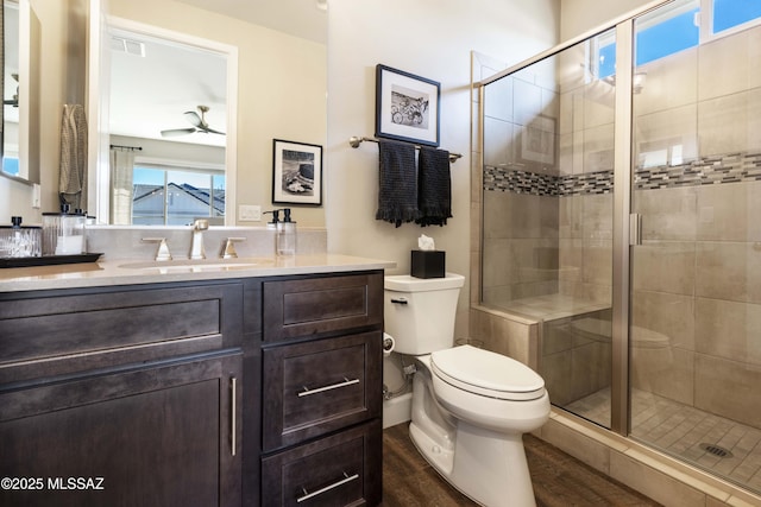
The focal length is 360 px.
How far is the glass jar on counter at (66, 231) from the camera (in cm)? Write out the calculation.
Edge pixels: (42, 232), (85, 232)
Actual size ≈ 13.5 cm
Apparent size = 85 - 42 = 43 px
Distance = focal length × actual size / apparent size = 360 × 13.5 / 43 = 113.0 cm
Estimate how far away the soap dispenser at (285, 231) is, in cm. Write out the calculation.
Edge pixels: (285, 208), (286, 254)
Actual size ≈ 20.3 cm
Apparent size = √((286 - 285)² + (254 - 208)²) = 46 px
Distance = focal length × actual size / apparent size = 360 × 20.3 / 46 = 158.9 cm
